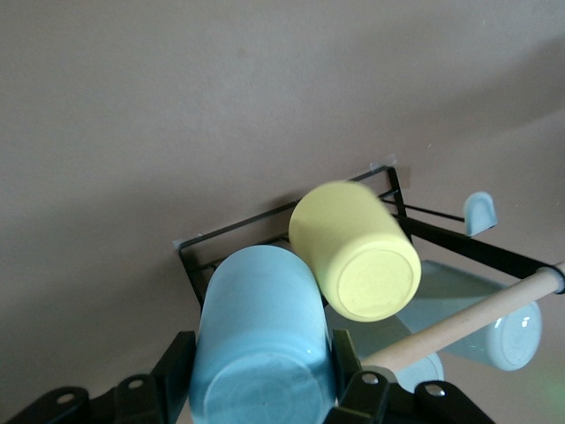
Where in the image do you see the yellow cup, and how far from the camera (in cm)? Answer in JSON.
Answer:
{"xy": [353, 261], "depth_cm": 19.0}

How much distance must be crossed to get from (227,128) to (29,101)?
0.154m

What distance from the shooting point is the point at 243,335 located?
0.417 ft

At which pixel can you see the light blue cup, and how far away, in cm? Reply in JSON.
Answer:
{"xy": [260, 344], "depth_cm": 12.3}

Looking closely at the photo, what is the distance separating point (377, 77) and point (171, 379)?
1.053 feet

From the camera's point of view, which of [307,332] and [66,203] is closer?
[307,332]

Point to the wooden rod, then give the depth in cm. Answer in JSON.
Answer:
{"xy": [467, 318], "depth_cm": 19.7}

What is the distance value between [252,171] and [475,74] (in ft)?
0.874

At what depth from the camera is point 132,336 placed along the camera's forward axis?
1.061 feet

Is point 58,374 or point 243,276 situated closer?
point 243,276

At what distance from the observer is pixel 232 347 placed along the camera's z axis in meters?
0.124

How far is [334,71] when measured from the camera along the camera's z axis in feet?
1.071

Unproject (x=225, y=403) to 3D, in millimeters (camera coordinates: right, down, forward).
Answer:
(-21, 67, 122)

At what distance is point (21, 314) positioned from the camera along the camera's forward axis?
29.3 centimetres

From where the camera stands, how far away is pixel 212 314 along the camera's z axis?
15.2 centimetres

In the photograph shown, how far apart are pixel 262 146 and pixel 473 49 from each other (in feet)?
0.830

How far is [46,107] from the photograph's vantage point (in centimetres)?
26.9

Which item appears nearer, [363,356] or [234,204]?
[363,356]

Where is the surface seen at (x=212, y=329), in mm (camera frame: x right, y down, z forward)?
(-30, 47, 141)

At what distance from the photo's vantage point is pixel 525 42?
37.8 cm
